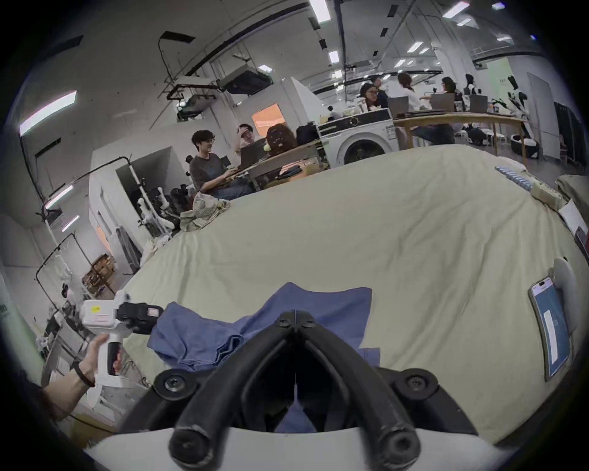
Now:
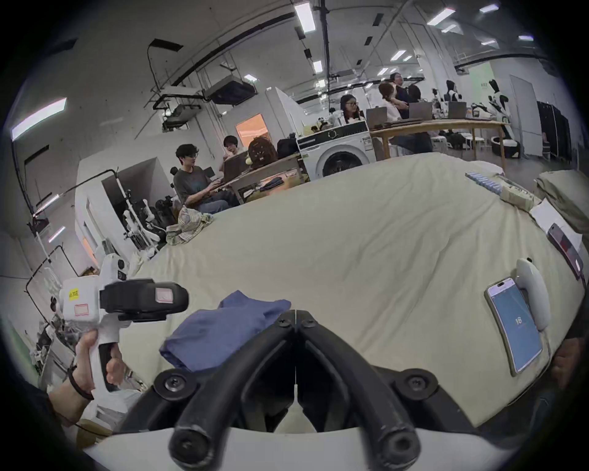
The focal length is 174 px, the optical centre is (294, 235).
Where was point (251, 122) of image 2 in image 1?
[267, 112]
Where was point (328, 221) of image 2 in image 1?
[359, 207]
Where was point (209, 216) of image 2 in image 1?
[226, 202]
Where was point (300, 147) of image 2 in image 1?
[321, 134]
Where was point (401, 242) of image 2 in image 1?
[443, 232]
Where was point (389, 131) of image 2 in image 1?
[412, 121]
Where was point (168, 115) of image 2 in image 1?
[183, 105]
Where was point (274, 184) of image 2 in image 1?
[292, 172]
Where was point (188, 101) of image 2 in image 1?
[203, 91]
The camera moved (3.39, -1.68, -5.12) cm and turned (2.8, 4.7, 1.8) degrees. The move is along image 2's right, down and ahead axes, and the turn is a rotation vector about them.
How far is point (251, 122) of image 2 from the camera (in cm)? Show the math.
Same point in image 1: (267, 112)
Lens distortion: too large to triangulate
Depth: about 530.3 cm
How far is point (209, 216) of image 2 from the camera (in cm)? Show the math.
Same point in image 1: (226, 202)
Lens distortion: too large to triangulate
Depth: about 109.6 cm
